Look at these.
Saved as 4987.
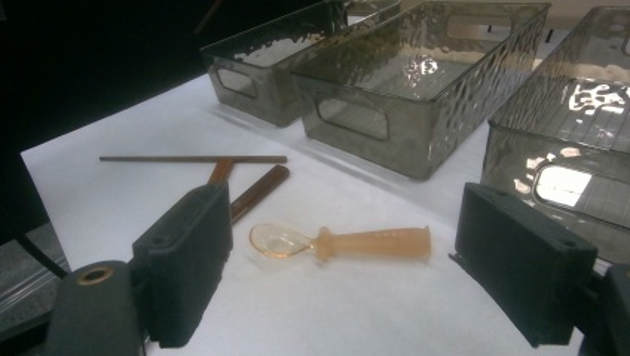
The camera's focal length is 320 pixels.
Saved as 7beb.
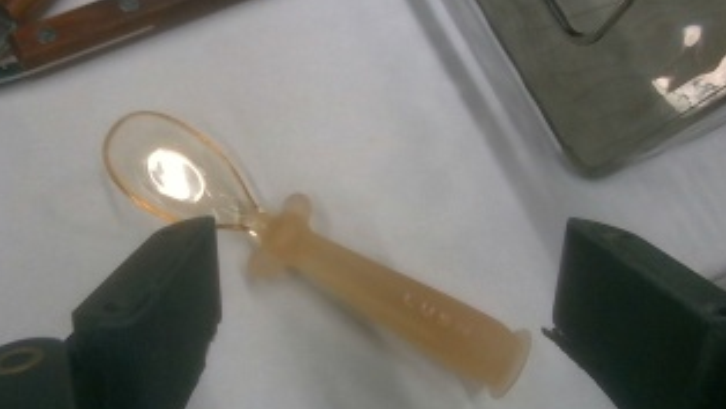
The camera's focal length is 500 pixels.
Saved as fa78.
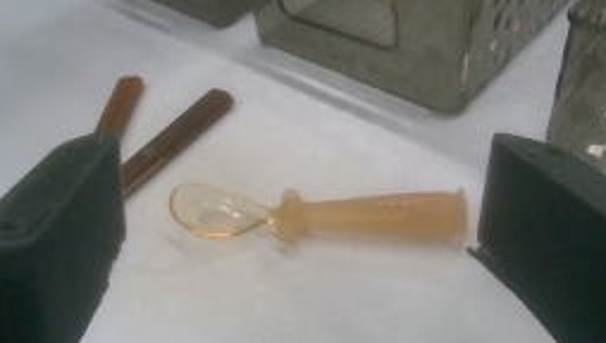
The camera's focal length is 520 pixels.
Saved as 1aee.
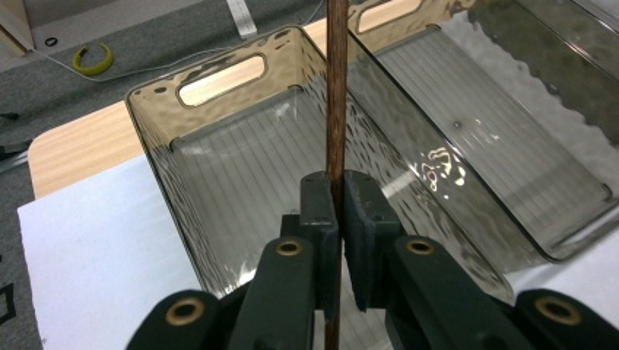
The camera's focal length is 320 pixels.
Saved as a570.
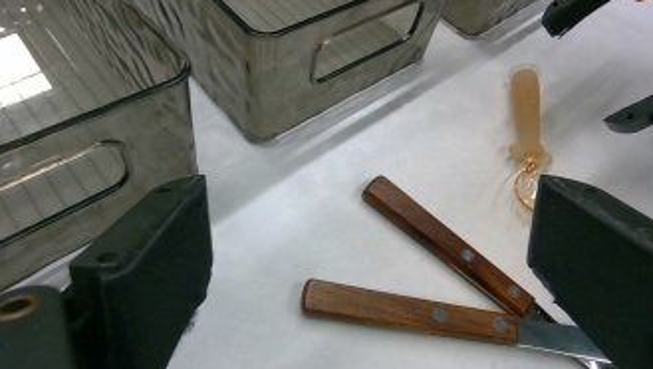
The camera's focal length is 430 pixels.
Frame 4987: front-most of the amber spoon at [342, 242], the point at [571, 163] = point at [571, 163]
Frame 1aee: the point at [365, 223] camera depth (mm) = 73
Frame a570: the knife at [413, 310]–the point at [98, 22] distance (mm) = 215
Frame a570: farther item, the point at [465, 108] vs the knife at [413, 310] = point at [465, 108]
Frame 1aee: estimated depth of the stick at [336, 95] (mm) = 82
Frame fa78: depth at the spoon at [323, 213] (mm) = 234
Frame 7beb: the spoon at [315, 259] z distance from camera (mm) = 143
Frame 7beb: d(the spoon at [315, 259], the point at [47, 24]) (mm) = 111
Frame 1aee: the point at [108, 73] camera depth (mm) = 1232
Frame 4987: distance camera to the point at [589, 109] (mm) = 320
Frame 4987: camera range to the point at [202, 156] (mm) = 371
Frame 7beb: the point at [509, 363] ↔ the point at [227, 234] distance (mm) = 90
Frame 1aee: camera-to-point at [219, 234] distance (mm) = 268
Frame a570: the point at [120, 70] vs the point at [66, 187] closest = point at [66, 187]
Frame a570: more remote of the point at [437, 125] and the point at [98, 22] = point at [437, 125]
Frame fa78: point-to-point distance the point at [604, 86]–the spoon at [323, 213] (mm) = 120
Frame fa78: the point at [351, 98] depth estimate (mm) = 301
